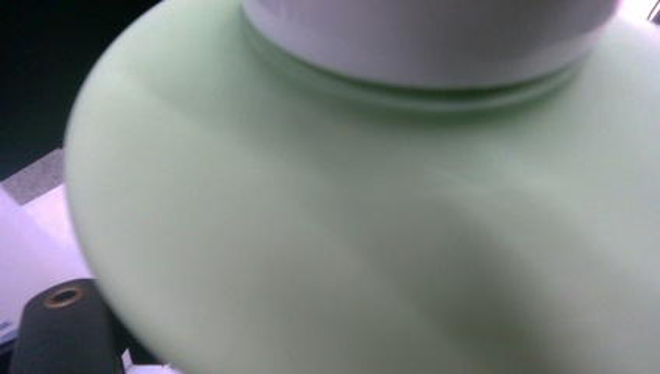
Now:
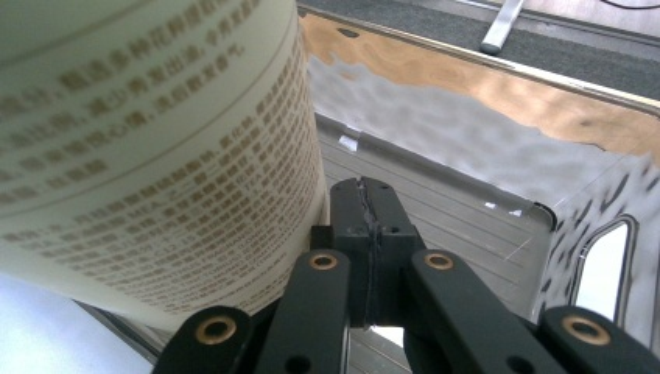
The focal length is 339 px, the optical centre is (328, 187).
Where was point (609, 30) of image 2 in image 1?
out of view
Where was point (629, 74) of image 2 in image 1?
out of view
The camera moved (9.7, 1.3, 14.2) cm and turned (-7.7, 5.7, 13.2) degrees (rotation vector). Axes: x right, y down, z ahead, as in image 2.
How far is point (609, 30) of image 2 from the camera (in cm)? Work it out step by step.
Match in image 1: out of view, so can't triangulate
Depth by eye ≈ 121.4 cm
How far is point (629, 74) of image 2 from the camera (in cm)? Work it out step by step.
Match in image 1: out of view, so can't triangulate
Depth by eye ≈ 110.1 cm
